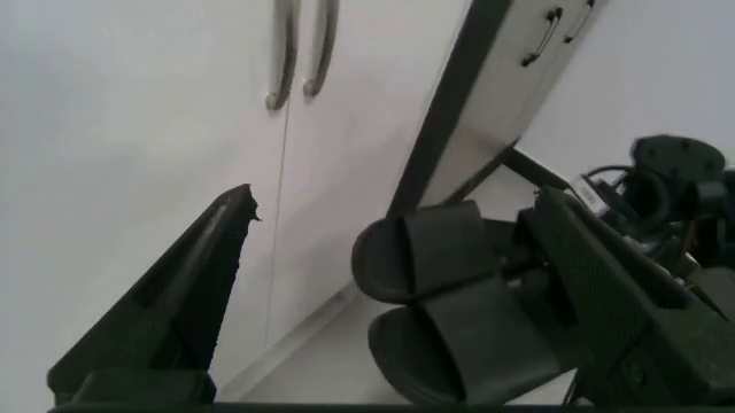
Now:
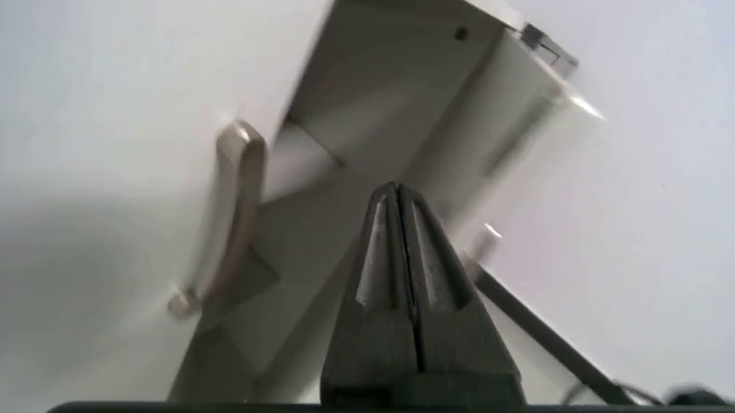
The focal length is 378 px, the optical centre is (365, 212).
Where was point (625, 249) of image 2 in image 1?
out of view
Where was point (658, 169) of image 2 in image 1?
out of view
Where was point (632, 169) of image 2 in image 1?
out of view
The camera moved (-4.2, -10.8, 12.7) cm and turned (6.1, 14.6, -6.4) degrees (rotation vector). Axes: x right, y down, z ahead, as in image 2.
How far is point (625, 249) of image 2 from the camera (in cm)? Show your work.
In image 1: out of view, so can't triangulate
Estimated depth: about 110.8 cm
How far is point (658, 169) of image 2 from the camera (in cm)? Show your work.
In image 1: out of view, so can't triangulate
Estimated depth: about 102.0 cm
